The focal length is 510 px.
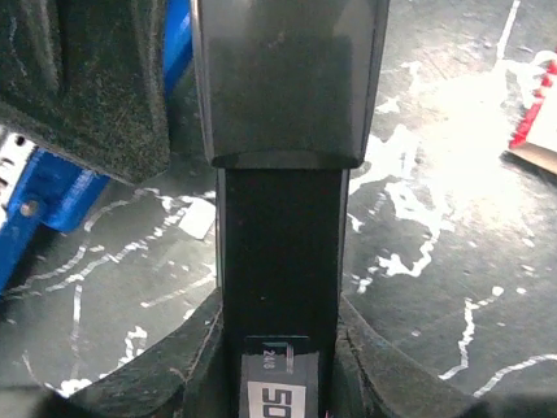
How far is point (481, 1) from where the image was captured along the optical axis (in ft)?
0.54

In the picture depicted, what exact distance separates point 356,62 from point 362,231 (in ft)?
0.29

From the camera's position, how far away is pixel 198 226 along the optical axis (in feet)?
0.56

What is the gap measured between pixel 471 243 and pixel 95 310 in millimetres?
125

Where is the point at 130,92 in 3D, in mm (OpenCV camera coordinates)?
(-30, -24, 106)

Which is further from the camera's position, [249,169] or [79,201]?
[79,201]

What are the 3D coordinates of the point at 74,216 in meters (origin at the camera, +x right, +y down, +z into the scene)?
(-0.066, 0.002, 0.166)

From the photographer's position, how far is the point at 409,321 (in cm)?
15.8

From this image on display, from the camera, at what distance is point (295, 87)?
79 mm

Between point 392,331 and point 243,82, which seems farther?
point 392,331

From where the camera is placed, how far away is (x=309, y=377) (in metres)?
0.10

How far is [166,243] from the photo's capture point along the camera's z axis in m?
0.17

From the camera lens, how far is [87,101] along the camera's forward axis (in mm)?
100

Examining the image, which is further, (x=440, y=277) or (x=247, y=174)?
(x=440, y=277)

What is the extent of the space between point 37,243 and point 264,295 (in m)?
0.11

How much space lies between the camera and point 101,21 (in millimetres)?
96

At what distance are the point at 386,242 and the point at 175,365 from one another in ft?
0.30

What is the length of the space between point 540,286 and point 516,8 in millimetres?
89

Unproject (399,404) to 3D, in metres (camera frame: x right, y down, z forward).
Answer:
(0.016, 0.027, 0.068)

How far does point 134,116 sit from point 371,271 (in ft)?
0.29

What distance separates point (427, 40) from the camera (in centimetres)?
16.6
